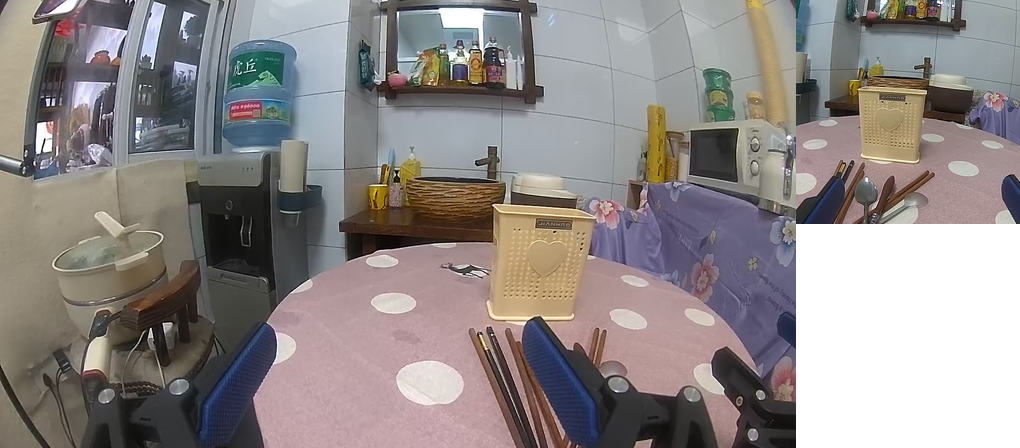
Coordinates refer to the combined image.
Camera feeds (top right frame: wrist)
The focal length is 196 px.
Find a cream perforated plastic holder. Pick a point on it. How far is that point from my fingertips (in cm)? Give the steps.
Where the fingertips would meet: pixel (923, 175), depth: about 12.9 cm
Cream perforated plastic holder: pixel (891, 126), depth: about 40.2 cm
Ahead = object depth - fingertip depth = 40.2 - 12.9 = 27.3 cm
Right of the fingertips: about -6.5 cm
Down from the fingertips: about -2.7 cm
Straight-line distance = sqrt(ahead^2 + right^2 + down^2) = sqrt(27.3^2 + (-6.5)^2 + (-2.7)^2) = 28.2 cm
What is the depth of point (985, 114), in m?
0.931
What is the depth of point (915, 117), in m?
0.395
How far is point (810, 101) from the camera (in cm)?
110.6
